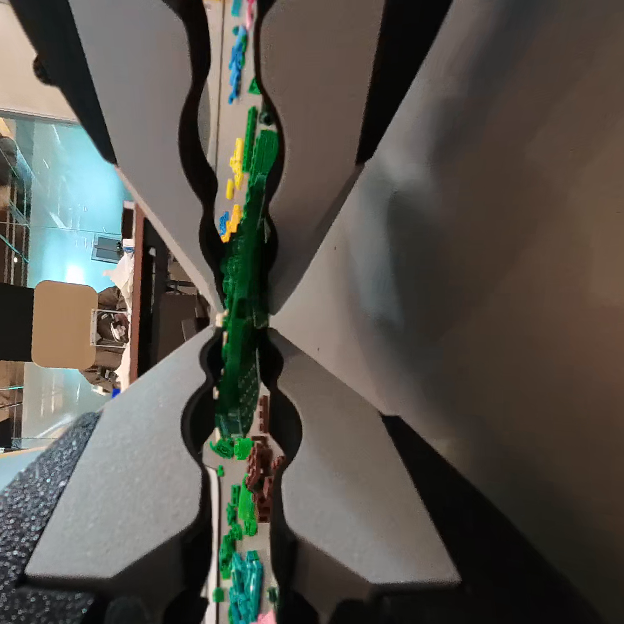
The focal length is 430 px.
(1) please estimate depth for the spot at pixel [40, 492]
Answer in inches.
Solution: Around 2.6 in.
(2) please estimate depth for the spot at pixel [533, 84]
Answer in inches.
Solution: Around 4.2 in.
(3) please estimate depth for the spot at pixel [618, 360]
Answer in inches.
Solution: Around 3.2 in.
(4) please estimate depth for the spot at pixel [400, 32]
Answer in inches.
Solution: Around 4.1 in.
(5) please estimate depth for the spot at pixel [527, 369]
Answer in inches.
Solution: Around 3.8 in.
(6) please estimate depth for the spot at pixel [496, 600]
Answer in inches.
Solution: Around 2.4 in.
